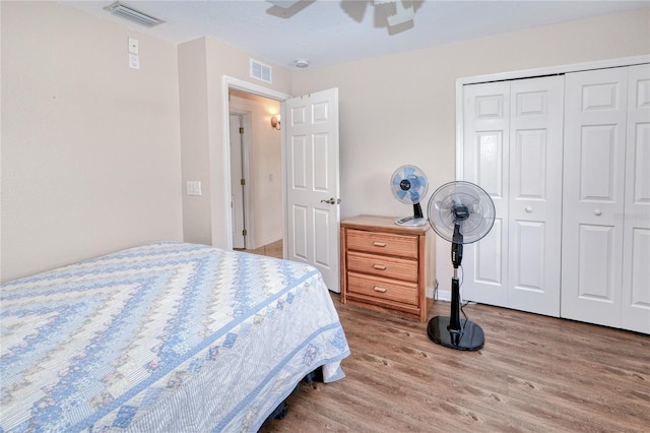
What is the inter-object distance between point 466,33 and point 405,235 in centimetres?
171

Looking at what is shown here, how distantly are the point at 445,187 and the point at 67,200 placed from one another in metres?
2.55

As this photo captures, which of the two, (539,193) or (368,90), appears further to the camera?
(368,90)

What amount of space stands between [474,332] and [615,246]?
1245 mm

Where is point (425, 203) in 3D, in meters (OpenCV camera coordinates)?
(0.94, -0.12, 3.21)

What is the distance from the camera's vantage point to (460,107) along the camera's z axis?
117 inches

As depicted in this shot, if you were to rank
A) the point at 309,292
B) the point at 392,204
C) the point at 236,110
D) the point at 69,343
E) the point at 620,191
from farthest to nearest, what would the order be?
the point at 236,110 → the point at 392,204 → the point at 620,191 → the point at 309,292 → the point at 69,343

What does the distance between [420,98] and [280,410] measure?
2.73m

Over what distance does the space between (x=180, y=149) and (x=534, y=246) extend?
312 centimetres

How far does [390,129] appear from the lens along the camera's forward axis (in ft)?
10.9

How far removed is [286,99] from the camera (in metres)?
3.65

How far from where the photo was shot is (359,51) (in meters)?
3.16

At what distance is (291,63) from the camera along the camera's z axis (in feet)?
11.4

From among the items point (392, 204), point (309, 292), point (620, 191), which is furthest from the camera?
point (392, 204)

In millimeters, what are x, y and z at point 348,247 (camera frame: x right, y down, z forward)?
(216, 281, 3105)

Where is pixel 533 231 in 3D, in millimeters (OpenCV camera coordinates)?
(1718, 121, 2822)

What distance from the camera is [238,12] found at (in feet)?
7.72

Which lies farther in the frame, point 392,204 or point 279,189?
point 279,189

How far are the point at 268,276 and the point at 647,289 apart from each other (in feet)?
8.96

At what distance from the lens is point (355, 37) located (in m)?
2.83

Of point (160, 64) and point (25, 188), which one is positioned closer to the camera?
point (25, 188)

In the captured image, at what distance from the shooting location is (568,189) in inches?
105

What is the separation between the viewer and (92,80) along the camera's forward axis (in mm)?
2354
